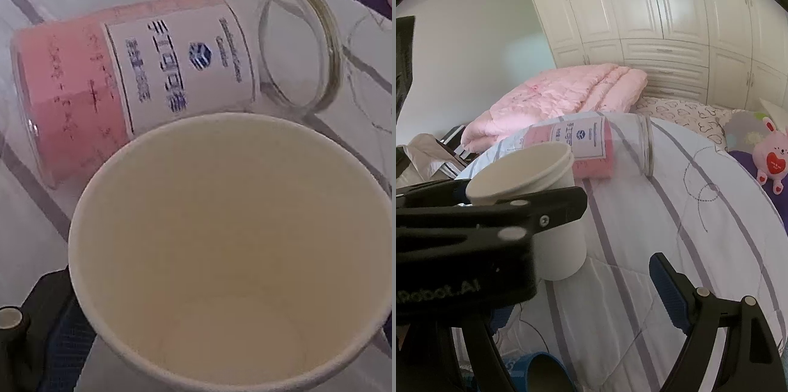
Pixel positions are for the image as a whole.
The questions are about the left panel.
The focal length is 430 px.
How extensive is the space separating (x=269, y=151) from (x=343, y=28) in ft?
0.605

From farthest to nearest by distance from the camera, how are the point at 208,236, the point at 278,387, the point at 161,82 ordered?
the point at 161,82
the point at 208,236
the point at 278,387

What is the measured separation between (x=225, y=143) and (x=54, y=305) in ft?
0.188

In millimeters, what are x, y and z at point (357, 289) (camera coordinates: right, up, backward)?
(39, -24, -99)

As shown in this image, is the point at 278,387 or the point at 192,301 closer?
the point at 278,387

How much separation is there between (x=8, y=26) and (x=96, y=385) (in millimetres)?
189

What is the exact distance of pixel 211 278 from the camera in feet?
0.430

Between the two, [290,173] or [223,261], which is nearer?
[290,173]

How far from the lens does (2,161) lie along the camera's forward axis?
18.2 centimetres

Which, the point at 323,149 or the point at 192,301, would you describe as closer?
the point at 323,149

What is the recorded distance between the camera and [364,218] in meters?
0.098

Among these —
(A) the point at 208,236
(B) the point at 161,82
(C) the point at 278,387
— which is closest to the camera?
(C) the point at 278,387

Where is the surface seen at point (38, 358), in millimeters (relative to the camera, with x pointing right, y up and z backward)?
(-30, -31, -73)

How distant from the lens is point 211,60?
14.8cm

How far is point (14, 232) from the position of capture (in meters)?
0.171

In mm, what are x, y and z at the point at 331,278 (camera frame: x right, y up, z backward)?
(36, -23, -113)

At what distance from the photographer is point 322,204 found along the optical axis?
0.107 meters

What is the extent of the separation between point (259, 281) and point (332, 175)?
4.5cm

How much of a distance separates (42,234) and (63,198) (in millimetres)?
18

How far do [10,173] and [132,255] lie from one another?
9.9 centimetres

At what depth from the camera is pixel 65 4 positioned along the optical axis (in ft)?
0.739

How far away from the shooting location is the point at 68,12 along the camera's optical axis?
0.731 ft

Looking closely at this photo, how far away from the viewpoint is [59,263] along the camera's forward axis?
0.169 m
